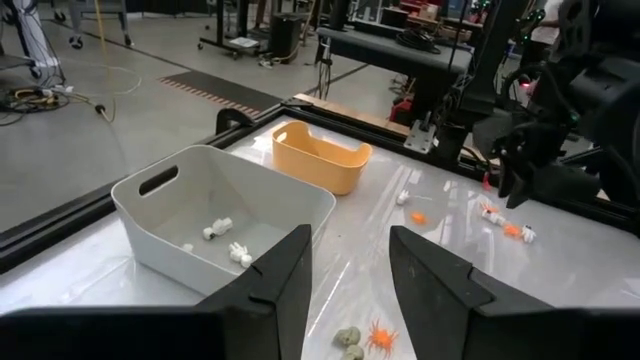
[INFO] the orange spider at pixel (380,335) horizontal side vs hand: right
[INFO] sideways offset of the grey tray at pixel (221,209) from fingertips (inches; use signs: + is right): -5.6
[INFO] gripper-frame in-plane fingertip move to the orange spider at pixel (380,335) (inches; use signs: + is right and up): [1.8, -7.5]
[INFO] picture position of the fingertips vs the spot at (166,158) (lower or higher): lower
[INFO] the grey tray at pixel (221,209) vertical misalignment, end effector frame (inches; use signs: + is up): -4.7
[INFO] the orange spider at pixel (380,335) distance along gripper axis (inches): 5.8
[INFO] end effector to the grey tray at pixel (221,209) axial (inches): 11.2
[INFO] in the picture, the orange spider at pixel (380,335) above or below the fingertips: below
